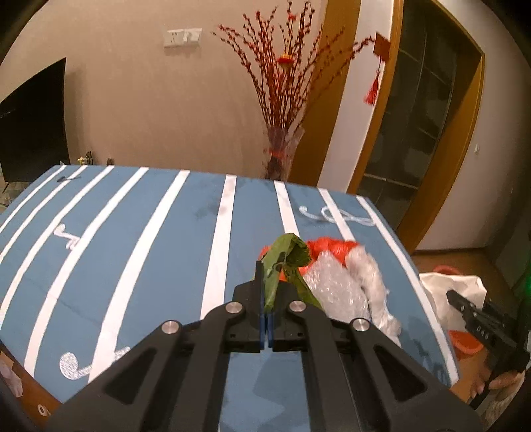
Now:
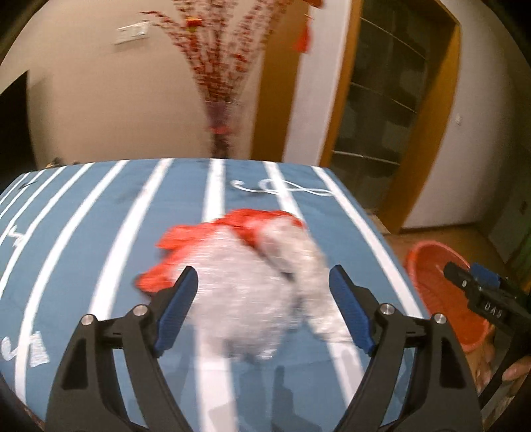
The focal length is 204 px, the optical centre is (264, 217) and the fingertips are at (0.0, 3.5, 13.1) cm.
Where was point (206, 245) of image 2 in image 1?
[320, 265]
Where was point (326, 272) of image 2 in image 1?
[383, 289]
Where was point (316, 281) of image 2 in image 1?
[379, 294]
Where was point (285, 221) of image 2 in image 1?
[363, 250]
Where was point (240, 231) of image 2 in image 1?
[334, 255]
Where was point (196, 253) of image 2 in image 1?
[314, 270]
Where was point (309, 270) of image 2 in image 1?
[376, 286]
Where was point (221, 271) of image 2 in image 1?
[335, 284]
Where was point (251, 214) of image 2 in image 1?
[335, 242]
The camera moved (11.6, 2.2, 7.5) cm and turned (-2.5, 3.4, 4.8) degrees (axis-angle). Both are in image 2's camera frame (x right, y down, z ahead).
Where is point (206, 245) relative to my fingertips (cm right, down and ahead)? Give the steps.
Match in image 1: (320, 265)
Lens distortion: small
Without the rotation = (320, 265) rotated by (2.5, -3.4, -4.8) degrees = (310, 251)
Shift in x = 310 - 206 = 104 px
Pixels from centre = 310 - 264 = 46 px
Depth = (focal length * move right - pixels from centre * move ahead) / shift = (204 * 11.6 - 46 * 7.5) / 104 = (2366.4 - 345) / 104 = 2021.4 / 104 = 19.4 cm
Right of the camera ≈ -5.6 cm
Down from the camera ≈ 2.8 cm
Offset = (right, down, depth) - fingertips = (-5.6, 2.8, 19.4) - (0.0, 3.5, 13.1) = (-5.6, -0.7, 6.3) cm
Is that point where the fingertips would close? no
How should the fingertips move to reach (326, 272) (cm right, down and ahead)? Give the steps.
Match in image 1: (383, 289)
Lens distortion: too large to triangulate
Depth ≈ 21.7 cm
Right of the camera ≈ 7.0 cm
Down from the camera ≈ 6.2 cm
Offset = (right, down, depth) - fingertips = (7.0, 6.2, 21.7) - (0.0, 3.5, 13.1) = (7.0, 2.7, 8.6) cm
Is that point where the fingertips would close? no
